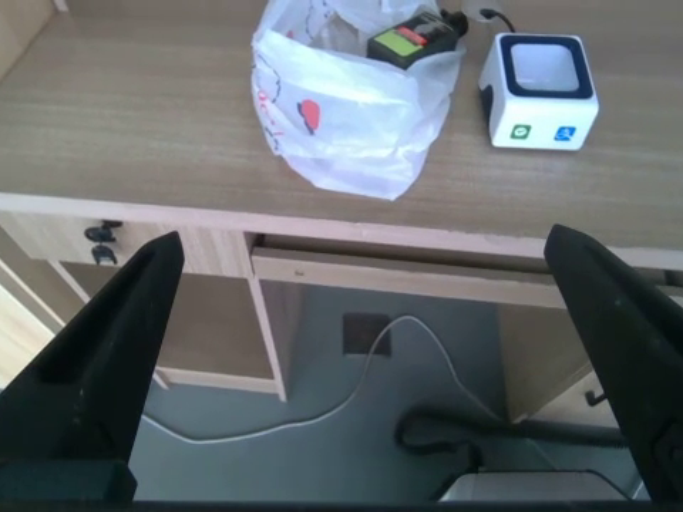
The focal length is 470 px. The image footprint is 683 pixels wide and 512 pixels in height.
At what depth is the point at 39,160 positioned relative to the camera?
0.46 m

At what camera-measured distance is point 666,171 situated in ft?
1.62

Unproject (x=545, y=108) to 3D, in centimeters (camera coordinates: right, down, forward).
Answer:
(19.4, -14.0, 46.3)

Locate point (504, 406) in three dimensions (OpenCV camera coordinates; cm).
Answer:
(35.1, 32.8, 103.8)

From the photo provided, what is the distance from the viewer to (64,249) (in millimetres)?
531

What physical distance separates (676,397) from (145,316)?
102 millimetres

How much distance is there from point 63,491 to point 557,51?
1.824 ft

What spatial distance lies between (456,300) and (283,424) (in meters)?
0.51

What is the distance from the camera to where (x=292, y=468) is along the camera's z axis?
3.111 ft

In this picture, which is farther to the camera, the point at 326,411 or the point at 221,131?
the point at 326,411

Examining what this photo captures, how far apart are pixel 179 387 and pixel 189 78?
0.72 m

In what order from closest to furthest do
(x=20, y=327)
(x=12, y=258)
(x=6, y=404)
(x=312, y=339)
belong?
(x=6, y=404), (x=12, y=258), (x=20, y=327), (x=312, y=339)

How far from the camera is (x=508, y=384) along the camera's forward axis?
3.409 ft

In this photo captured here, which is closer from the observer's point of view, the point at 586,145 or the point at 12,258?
the point at 586,145

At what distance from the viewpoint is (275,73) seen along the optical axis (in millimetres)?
392

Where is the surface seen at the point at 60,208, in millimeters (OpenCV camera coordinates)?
(-274, -46, 444)

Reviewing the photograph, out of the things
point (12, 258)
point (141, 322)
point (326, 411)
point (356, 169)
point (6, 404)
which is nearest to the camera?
point (6, 404)

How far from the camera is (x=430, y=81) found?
0.50m

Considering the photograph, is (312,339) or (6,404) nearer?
(6,404)

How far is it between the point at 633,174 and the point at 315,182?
0.32 meters

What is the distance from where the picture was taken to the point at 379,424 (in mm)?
1004

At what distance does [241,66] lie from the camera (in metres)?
0.57

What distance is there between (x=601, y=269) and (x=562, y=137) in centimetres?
42.7
